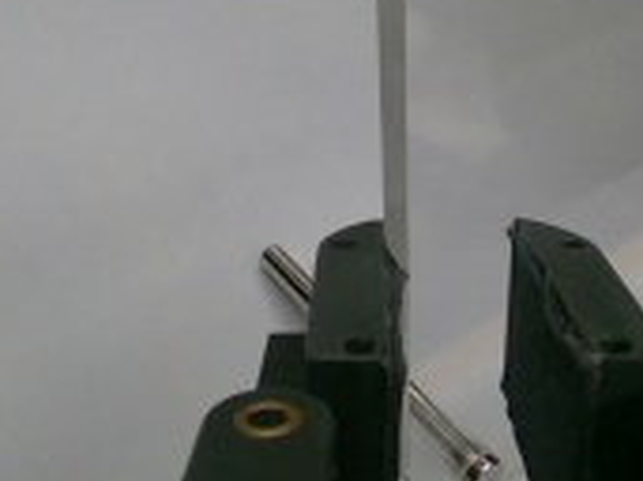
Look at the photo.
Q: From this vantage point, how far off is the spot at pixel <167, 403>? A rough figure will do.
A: I'd estimate 15 cm.
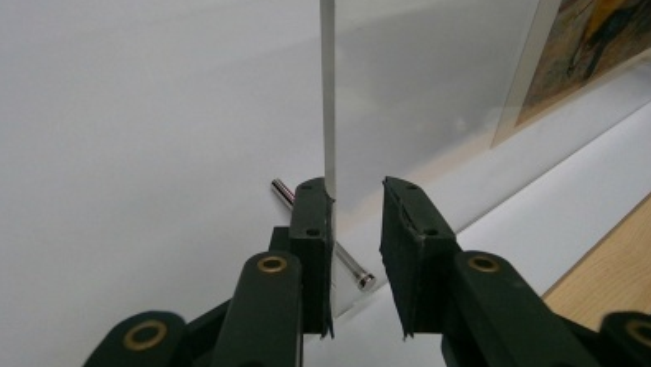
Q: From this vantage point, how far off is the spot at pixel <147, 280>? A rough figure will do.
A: I'd estimate 14 cm.
